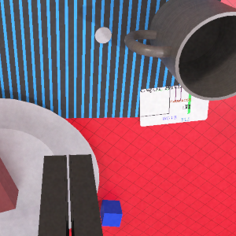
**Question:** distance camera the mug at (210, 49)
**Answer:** Around 387 millimetres

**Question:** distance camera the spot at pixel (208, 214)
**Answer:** Around 540 millimetres

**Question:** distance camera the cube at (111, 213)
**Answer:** Around 475 millimetres

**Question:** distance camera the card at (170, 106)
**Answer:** Around 425 millimetres

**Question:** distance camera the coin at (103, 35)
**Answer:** Around 362 millimetres

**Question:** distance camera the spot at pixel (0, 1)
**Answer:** Around 325 millimetres

